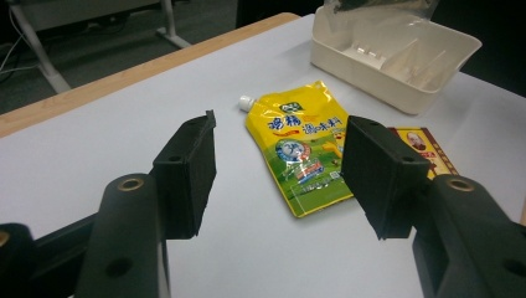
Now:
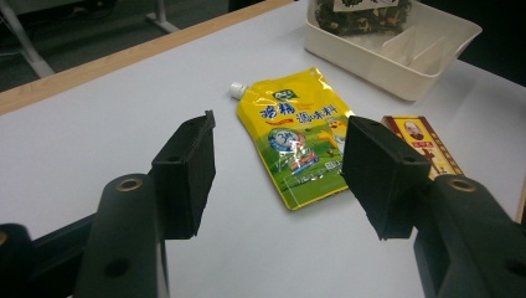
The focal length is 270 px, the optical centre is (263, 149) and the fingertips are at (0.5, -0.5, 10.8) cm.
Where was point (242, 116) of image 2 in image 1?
[250, 127]
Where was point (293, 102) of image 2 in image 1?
[299, 114]
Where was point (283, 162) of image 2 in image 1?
[289, 171]
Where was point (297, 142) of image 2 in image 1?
[303, 152]
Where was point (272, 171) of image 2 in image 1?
[279, 180]
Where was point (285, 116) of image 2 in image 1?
[292, 127]
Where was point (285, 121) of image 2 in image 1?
[292, 132]
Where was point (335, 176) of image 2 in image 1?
[340, 185]
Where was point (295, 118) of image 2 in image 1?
[301, 129]
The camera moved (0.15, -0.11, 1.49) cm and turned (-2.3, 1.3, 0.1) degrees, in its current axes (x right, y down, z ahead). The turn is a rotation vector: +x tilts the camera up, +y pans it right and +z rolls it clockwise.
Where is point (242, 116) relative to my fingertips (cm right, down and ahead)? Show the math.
In image 1: (250, 127)
Lens distortion: small
Corrected for the turn = (250, 127) rotated by (2.3, -1.3, -0.1) degrees = (244, 116)
Parallax in x = 244 − 242 = 2 px, too small to triangulate
Depth by eye ≈ 34.2 cm
Right of the camera = (x − centre x) × depth ÷ focal length = (242 − 263) × 34.2 ÷ 270 = -2.7 cm
Down from the camera = (y − centre y) × depth ÷ focal length = (116 − 149) × 34.2 ÷ 270 = -4.2 cm
From the fingertips = (right, down, depth) − fingertips = (-2.7, -4.2, 34.2) − (0.5, -0.5, 10.8) = (-3.2, -3.7, 23.4) cm
Would the fingertips close on that exact spot? no
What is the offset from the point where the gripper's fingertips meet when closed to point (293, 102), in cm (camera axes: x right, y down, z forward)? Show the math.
In image 1: (299, 114)
Lens distortion: small
Corrected for the turn = (299, 114) rotated by (2.3, -1.3, -0.1) degrees = (293, 103)
Parallax in y = 103 − 102 = 1 px, too small to triangulate
Depth by eye ≈ 36.2 cm
Right of the camera = (x − centre x) × depth ÷ focal length = (293 − 263) × 36.2 ÷ 270 = 4.0 cm
Down from the camera = (y − centre y) × depth ÷ focal length = (102 − 149) × 36.2 ÷ 270 = -6.3 cm
From the fingertips = (right, down, depth) − fingertips = (4.0, -6.3, 36.2) − (0.5, -0.5, 10.8) = (3.5, -5.8, 25.4) cm
Would the fingertips close on that exact spot? no
